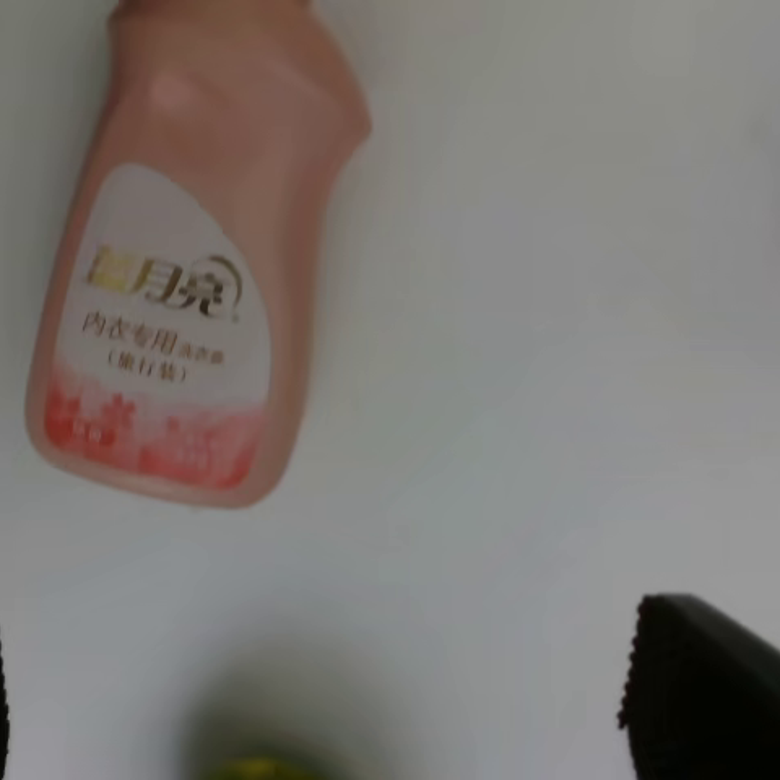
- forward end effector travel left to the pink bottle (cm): 6.0
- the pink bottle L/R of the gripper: left
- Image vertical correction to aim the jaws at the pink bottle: up
